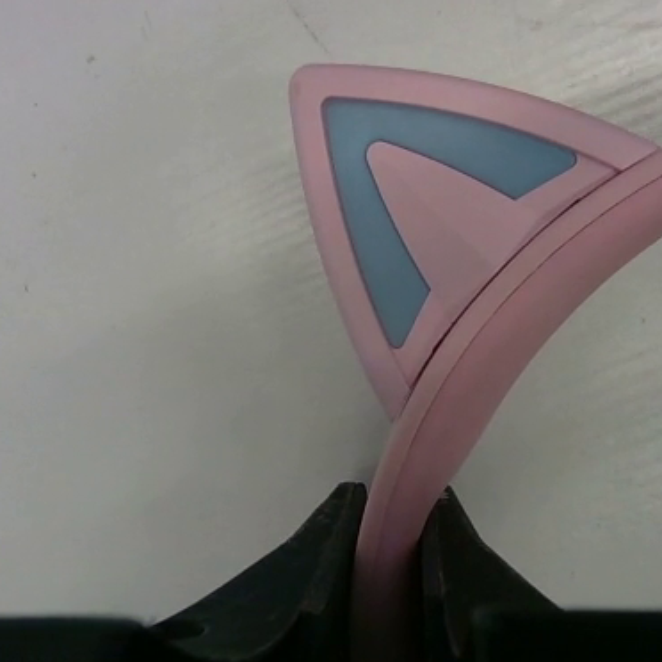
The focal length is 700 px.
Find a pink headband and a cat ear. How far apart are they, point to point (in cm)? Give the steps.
Pink headband: at (476, 207), depth ≈ 10.9 cm
Cat ear: at (433, 175), depth ≈ 10.8 cm
Offset in the image plane ≈ 0.8 cm
Depth offset = 10.9 - 10.8 = 0.1 cm
Straight-line distance = √(offset in the image plane² + depth offset²) = √(0.8² + 0.1²) = 0.8 cm
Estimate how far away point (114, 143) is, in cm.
14.1
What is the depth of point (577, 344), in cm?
14.1
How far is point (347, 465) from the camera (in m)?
0.155
